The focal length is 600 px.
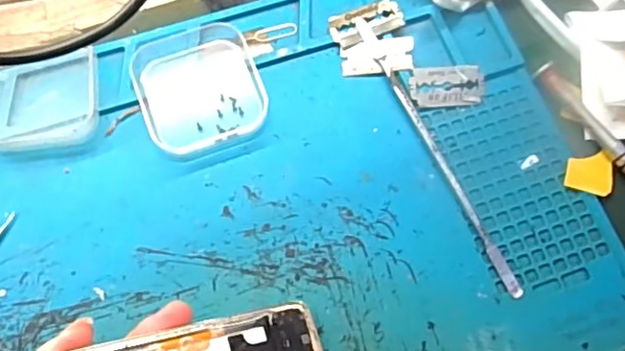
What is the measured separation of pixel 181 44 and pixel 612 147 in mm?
241

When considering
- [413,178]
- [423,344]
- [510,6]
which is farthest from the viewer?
[510,6]

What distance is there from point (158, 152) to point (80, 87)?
58 millimetres

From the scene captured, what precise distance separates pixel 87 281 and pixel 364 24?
0.20 meters

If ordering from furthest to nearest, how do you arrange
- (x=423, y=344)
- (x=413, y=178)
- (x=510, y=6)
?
(x=510, y=6), (x=413, y=178), (x=423, y=344)

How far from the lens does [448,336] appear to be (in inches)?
11.45

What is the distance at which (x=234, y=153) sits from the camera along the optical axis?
32.2cm

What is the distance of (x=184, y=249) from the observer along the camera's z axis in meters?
0.30

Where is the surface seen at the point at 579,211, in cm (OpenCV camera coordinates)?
(13.9, 1.9, 31.4)

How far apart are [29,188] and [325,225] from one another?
15.4 cm

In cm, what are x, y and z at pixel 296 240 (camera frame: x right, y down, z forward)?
(-0.8, 3.3, 30.6)

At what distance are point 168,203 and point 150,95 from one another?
0.199 ft

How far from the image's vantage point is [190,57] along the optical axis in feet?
1.10

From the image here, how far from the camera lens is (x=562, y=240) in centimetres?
30.8

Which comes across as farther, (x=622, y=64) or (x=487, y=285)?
(x=622, y=64)

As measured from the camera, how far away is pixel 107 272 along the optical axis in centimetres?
29.9

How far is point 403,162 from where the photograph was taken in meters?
0.32

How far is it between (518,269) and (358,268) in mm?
80

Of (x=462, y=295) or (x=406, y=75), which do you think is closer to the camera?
(x=462, y=295)

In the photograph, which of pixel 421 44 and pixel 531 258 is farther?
pixel 421 44

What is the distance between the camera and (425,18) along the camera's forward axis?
351mm

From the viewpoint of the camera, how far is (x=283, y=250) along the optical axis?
11.98 inches

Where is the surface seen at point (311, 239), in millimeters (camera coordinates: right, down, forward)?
(-1, 32, 307)
